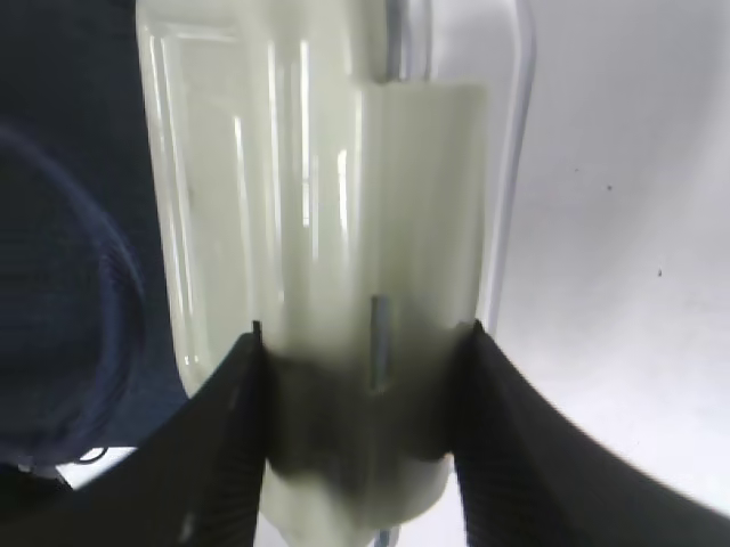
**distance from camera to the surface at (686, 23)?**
I'd say 197 mm.

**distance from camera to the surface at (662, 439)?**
I'd say 194 mm.

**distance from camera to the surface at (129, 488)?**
I'd say 66 mm.

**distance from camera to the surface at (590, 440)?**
I'd say 79 mm.

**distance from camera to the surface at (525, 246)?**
I'd say 232 mm.

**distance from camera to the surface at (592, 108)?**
I'd say 217 mm.

